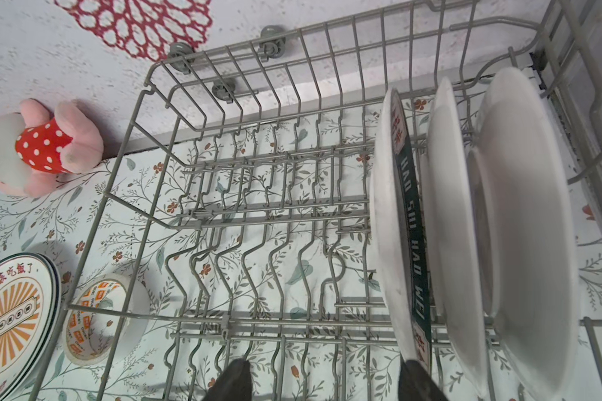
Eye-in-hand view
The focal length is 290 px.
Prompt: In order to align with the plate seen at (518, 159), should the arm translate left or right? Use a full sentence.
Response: Relative to the gripper, the plate seen at (518, 159) is on the right.

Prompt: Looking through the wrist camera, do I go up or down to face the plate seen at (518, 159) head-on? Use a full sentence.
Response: As shown by the wrist cam, the gripper reaches the plate seen at (518, 159) in aim by moving up.

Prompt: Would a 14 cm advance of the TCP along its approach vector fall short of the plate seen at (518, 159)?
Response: no

